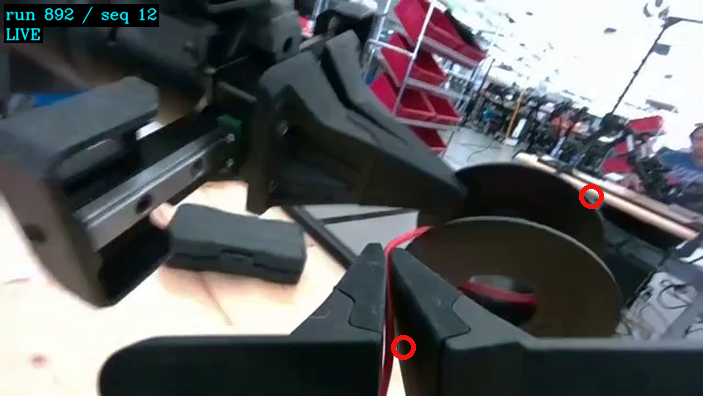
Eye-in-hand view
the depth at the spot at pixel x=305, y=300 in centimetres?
41

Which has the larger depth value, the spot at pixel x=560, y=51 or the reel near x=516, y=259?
spot at pixel x=560, y=51

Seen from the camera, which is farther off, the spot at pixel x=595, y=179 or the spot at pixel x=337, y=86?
spot at pixel x=595, y=179

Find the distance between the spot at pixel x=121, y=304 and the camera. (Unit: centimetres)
32

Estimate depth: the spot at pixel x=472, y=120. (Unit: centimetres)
523

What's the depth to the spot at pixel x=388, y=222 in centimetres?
249

